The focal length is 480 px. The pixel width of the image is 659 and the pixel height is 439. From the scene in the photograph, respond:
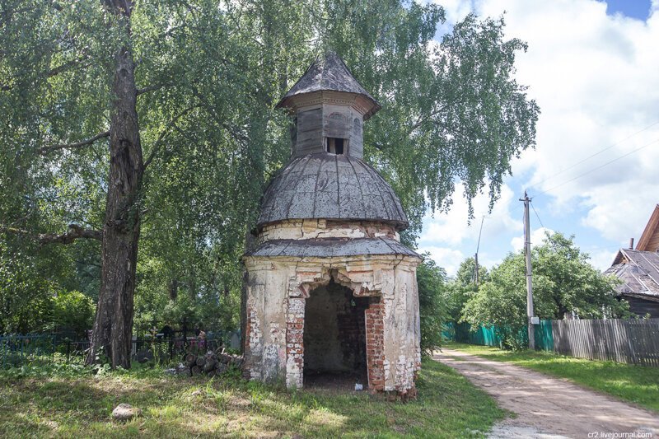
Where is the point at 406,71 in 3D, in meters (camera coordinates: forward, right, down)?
(15.73, 2.53, -4.87)

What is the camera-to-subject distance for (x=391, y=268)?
10023 millimetres

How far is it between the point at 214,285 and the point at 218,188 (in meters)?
7.48

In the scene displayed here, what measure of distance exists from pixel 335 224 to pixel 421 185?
7.43m

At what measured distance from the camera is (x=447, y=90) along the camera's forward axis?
54.3 feet

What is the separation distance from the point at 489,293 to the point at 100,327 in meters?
19.4

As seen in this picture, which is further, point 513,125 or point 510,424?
point 513,125

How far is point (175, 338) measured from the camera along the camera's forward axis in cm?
1405

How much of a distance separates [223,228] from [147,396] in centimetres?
393

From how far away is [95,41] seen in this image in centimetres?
898

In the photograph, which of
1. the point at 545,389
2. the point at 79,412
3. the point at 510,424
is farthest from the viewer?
the point at 545,389

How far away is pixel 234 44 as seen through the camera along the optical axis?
10461 mm

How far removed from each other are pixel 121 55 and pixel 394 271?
25.4ft

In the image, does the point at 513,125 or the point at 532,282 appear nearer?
the point at 513,125

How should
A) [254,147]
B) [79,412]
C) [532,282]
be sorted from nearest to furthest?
[79,412]
[254,147]
[532,282]

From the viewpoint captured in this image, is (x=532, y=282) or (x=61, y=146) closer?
(x=61, y=146)

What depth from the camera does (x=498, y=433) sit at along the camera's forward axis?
8289mm

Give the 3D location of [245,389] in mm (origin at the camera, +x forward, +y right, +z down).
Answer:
(9391, -1638, 3325)

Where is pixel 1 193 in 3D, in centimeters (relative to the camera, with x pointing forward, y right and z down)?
(1062, -727, -58)

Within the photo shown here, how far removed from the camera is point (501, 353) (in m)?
23.8

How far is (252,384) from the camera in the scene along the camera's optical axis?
31.4ft

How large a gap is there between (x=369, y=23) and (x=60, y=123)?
388 inches

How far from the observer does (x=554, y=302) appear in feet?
74.7
